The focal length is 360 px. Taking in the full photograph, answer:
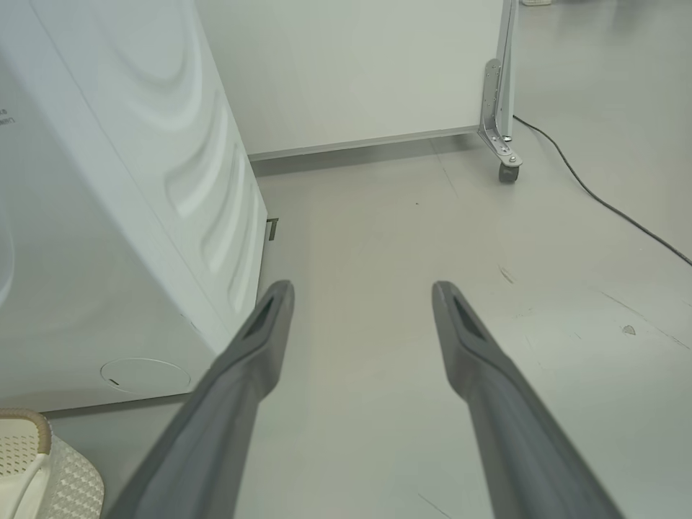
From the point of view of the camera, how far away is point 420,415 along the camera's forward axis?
1.531 feet

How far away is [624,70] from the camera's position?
1.193 metres

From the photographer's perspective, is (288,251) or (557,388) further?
(288,251)

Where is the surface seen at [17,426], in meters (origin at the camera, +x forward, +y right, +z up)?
(0.374, -0.361, -0.184)

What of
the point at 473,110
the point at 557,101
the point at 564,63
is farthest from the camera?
the point at 564,63

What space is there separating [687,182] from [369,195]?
0.695 m

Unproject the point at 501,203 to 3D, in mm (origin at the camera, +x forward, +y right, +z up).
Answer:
(772, 340, 122)

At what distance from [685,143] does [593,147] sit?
0.208 meters

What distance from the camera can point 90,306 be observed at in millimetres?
346

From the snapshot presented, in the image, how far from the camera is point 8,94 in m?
0.209

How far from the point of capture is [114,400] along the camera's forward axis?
0.484 m

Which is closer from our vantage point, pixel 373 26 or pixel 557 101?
pixel 373 26

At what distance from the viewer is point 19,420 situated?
0.367 meters

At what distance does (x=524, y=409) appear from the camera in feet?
0.213

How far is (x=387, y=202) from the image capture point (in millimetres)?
819

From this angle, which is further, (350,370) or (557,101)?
(557,101)

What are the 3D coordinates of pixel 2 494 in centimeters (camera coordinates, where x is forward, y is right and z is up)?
(43.1, -44.4, -30.4)

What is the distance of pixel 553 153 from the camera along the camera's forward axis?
0.894m

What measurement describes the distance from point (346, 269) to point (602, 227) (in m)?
0.512

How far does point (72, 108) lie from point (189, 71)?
244mm

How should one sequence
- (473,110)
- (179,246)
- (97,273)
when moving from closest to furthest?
(97,273), (179,246), (473,110)

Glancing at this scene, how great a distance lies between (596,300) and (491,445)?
632 millimetres

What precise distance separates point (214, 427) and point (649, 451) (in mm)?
552
